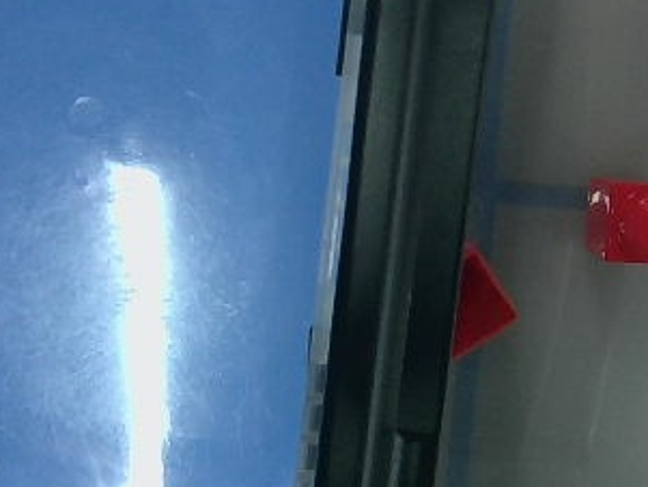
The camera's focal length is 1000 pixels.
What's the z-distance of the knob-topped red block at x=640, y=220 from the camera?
37.0 centimetres.
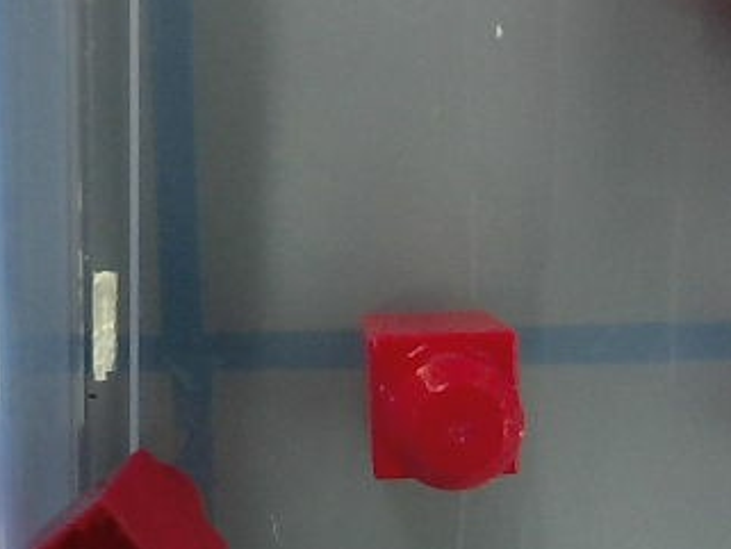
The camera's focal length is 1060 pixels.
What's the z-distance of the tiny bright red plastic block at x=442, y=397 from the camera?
20.7 centimetres.
